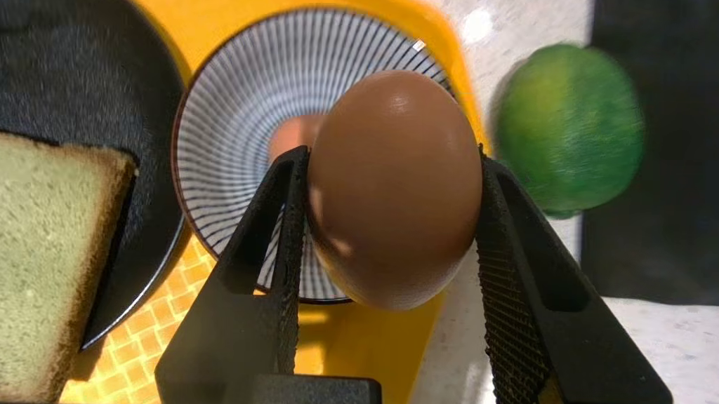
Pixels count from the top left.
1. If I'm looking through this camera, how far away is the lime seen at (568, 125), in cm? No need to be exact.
Approximately 21 cm.
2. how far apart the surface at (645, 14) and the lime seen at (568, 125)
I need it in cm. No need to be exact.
I'd say 15 cm.
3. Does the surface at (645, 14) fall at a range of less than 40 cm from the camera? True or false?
true
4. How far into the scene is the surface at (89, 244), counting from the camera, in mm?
The depth is 181 mm.
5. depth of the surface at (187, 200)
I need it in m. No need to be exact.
Roughly 0.16 m.
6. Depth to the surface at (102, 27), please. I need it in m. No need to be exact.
0.20 m.
